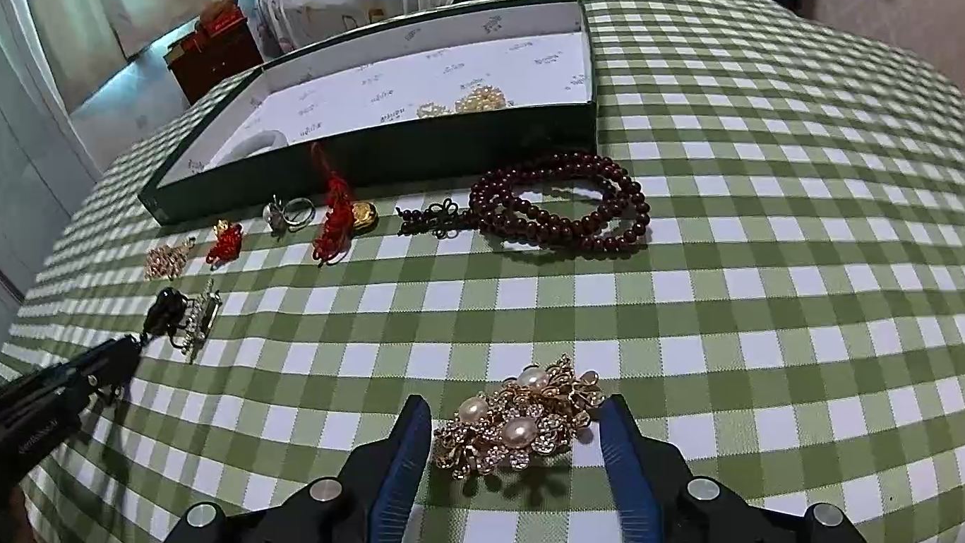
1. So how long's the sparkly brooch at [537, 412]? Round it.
2 inches
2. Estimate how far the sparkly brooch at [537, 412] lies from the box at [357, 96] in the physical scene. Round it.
12 inches
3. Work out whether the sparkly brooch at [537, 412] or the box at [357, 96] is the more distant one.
The box
